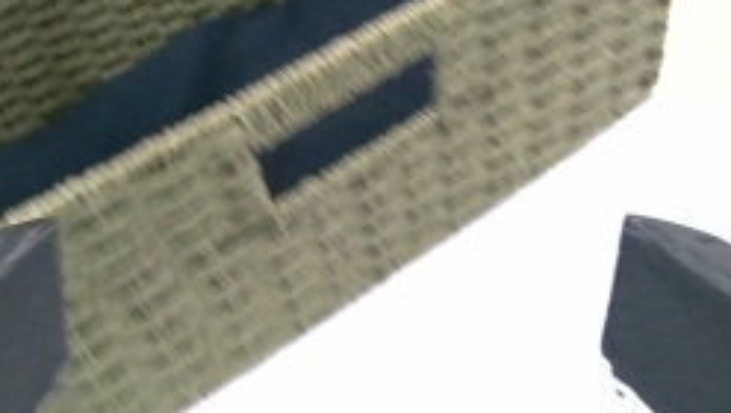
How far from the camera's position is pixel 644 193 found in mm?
316

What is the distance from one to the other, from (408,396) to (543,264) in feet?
0.286

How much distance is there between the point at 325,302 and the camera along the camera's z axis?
0.910 ft

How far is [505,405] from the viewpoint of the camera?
0.809 feet

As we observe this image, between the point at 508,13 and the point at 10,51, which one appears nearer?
the point at 508,13

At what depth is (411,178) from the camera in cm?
27.2

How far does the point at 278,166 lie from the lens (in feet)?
1.092

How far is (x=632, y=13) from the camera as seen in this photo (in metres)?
0.314

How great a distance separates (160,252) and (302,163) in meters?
0.134

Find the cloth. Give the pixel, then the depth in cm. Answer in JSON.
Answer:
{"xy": [201, 72], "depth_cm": 42.3}

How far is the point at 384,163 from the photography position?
0.847 ft

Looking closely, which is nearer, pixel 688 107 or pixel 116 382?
pixel 116 382

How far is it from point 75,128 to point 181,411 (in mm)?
232

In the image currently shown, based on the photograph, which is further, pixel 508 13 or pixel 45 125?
pixel 45 125

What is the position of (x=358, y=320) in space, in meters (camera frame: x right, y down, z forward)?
(-0.004, 0.050, 0.284)

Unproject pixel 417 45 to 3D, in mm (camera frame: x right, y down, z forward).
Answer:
(18, -58, 238)

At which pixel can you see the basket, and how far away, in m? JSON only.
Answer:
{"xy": [246, 146], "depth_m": 0.212}

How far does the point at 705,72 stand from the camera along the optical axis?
375 mm

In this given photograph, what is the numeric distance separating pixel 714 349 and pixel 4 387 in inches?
3.38
